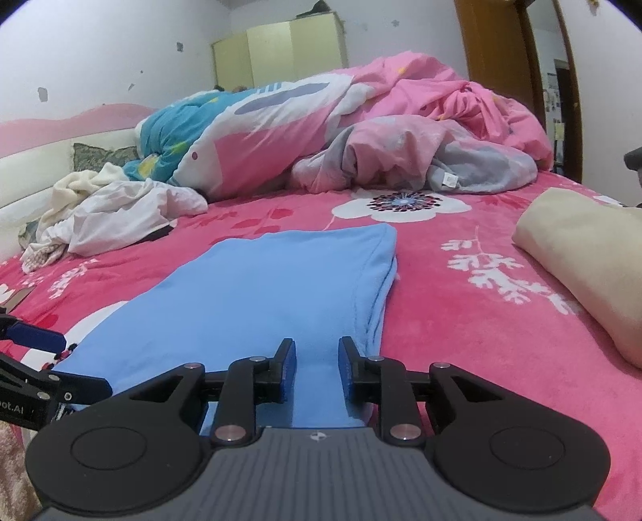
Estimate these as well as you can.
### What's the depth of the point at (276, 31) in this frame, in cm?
173.2 cm

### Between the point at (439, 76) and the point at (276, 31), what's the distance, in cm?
162.4 cm

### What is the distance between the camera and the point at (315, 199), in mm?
614 mm

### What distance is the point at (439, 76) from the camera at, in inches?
34.6 in

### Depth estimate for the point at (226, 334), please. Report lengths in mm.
160 mm

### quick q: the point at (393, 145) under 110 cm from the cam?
yes

